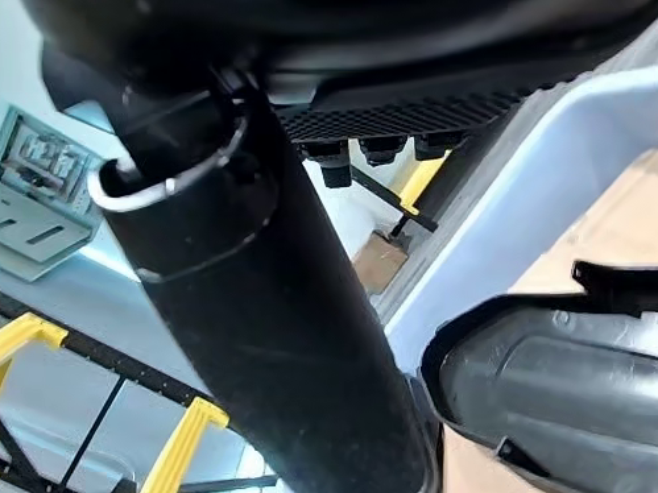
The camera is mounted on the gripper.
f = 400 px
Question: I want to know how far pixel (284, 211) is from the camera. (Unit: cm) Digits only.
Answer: 6.2

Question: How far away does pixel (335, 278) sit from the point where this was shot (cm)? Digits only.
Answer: 7.0

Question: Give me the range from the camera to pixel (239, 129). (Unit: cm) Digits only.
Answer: 5.7

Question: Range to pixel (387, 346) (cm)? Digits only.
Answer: 8.4

